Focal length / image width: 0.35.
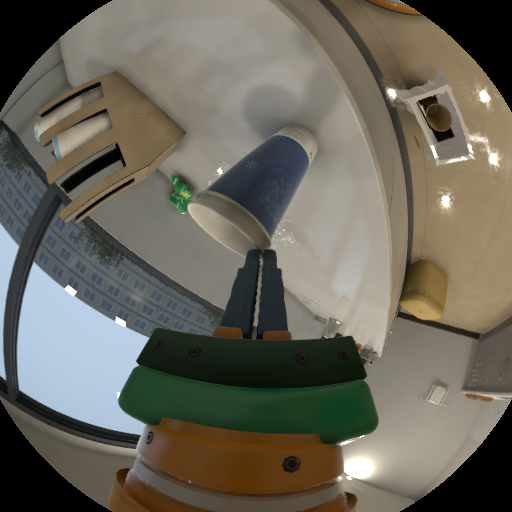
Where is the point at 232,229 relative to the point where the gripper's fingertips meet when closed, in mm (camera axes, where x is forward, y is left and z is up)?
(49, 35, 34)

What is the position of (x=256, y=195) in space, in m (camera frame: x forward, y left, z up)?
(0.142, 0.000, 0.050)

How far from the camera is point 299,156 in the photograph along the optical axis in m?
0.171

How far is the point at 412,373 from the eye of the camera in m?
1.418

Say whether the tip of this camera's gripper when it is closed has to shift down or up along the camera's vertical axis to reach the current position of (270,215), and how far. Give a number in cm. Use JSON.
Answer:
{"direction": "up", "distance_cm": 3.6}

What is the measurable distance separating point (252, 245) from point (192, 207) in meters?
0.080

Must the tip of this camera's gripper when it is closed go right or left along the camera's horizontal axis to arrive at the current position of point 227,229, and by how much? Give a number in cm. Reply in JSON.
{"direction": "left", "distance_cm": 4.1}

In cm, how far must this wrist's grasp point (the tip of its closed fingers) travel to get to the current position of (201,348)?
12.0

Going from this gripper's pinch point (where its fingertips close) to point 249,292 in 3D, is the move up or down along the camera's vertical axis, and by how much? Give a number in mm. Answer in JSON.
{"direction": "down", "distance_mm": 21}

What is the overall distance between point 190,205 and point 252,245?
86 millimetres

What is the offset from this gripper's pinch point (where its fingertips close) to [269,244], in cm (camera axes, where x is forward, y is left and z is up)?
(-0.4, -0.7, 1.2)

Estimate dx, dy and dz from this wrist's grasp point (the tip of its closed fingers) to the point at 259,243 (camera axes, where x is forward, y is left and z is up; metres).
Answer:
(-0.017, 0.003, 0.012)

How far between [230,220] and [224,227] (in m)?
0.088

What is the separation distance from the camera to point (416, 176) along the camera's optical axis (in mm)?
644

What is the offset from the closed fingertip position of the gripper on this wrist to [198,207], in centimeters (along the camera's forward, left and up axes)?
(1.1, 6.8, 5.3)

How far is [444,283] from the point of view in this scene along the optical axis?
0.920m

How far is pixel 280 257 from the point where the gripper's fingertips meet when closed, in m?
0.522

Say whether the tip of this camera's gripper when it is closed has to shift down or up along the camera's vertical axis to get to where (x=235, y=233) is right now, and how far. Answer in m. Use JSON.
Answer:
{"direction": "up", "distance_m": 0.029}

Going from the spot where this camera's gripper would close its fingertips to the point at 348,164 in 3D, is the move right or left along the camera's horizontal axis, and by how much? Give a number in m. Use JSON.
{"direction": "right", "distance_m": 0.121}

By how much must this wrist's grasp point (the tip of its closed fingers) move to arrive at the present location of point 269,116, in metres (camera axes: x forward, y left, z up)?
(0.026, -0.013, 0.196)
